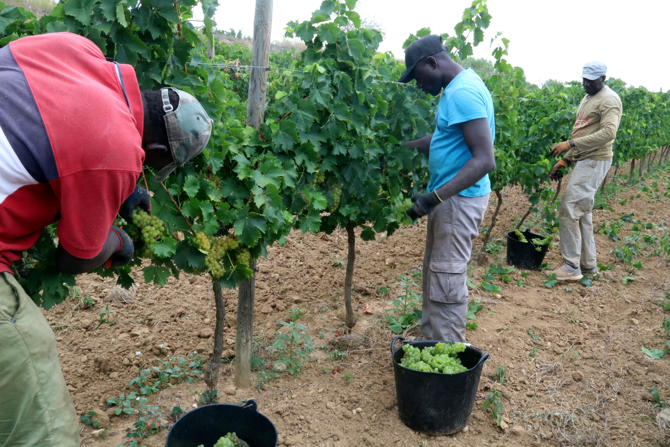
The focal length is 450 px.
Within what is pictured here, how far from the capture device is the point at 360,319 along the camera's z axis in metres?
4.16

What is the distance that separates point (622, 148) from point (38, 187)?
11.1 m

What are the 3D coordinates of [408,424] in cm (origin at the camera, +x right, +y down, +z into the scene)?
(45, 121, 275)

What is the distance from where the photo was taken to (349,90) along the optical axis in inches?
121

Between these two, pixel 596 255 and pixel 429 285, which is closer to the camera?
pixel 429 285

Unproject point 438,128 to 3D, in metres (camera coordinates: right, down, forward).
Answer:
(0.65, -0.60, 2.84)

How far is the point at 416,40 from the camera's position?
285cm

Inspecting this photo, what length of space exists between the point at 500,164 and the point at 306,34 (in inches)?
122

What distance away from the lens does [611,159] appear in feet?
16.1

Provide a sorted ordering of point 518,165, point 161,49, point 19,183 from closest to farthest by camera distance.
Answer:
1. point 19,183
2. point 161,49
3. point 518,165

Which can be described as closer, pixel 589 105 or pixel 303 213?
pixel 303 213

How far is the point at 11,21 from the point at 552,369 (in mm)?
3987

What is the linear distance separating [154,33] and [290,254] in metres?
3.68

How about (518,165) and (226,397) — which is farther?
(518,165)

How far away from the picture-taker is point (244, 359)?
310 cm

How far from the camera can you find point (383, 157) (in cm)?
353

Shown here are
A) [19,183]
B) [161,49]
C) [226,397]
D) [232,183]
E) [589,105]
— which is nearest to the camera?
[19,183]

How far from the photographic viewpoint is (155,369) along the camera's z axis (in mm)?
3244

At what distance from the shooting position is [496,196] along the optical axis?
375 inches

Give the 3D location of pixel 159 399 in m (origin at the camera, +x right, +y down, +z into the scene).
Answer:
(-1.15, 1.15, 2.97)

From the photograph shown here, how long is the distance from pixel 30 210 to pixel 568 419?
3.09 metres

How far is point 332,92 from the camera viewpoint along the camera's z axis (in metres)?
3.07

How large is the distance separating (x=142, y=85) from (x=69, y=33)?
0.60 metres
